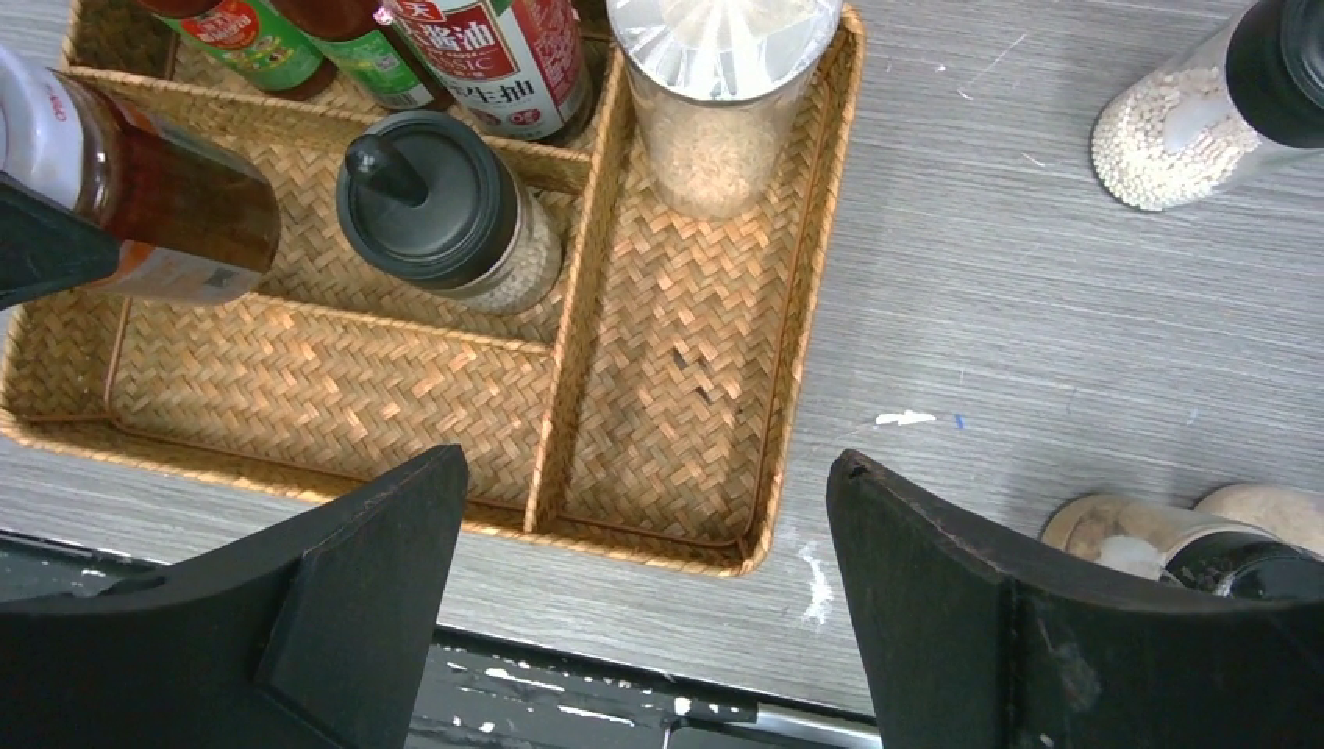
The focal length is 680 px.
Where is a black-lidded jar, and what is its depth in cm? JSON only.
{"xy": [444, 219], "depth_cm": 23.8}
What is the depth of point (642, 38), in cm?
19.3
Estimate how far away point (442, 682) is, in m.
0.35
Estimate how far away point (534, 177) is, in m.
0.33
